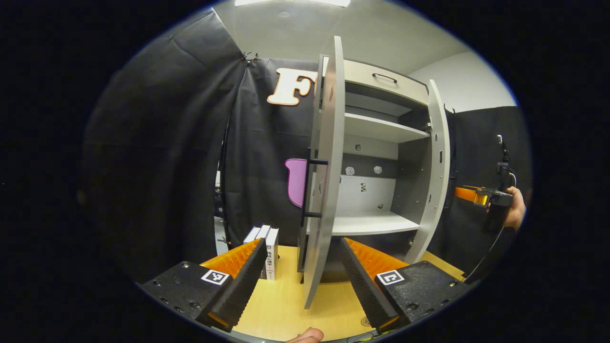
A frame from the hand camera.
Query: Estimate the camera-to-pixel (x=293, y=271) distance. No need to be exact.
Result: 64 centimeters
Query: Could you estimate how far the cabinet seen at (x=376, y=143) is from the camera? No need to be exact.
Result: 71 centimeters
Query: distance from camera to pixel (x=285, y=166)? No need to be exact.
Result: 80 centimeters
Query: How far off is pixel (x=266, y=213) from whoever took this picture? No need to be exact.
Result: 81 centimeters
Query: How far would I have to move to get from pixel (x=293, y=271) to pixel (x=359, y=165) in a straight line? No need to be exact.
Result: 71 centimeters
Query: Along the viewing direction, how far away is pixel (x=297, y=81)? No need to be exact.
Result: 73 centimeters
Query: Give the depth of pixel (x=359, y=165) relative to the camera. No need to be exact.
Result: 72 centimeters
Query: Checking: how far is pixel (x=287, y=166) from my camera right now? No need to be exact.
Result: 80 centimeters
